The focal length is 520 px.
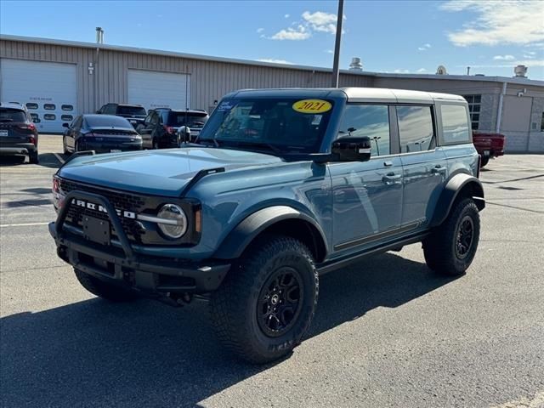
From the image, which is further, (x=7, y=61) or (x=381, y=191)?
(x=7, y=61)

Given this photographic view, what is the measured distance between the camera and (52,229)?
382cm

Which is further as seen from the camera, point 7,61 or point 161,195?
point 7,61

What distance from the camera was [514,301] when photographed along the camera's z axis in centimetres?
505

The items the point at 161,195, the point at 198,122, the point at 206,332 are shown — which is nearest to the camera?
the point at 161,195

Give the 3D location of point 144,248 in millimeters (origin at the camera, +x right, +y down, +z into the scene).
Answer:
(-793, 278, 3248)

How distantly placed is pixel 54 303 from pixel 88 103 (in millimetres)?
24803

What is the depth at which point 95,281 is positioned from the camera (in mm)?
4504

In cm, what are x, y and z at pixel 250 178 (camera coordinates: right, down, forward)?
(-15, -17, 350)

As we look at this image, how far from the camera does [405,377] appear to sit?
349cm

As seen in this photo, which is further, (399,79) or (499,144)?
(399,79)

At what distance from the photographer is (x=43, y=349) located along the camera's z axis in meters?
3.80

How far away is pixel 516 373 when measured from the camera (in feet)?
11.8

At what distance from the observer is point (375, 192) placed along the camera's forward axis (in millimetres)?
4488

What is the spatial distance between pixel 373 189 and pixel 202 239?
1854mm

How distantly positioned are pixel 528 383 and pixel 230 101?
138 inches

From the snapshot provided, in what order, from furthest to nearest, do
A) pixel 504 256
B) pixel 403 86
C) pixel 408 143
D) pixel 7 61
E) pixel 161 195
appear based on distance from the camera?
pixel 403 86
pixel 7 61
pixel 504 256
pixel 408 143
pixel 161 195

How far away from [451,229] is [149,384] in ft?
11.7

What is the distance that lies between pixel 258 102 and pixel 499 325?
9.45ft

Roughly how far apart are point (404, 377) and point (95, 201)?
2.36 meters

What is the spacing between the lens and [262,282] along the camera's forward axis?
342 cm

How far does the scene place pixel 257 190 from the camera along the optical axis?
348cm

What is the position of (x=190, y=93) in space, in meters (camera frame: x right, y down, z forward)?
(-4.62, -6.27, 29.66)
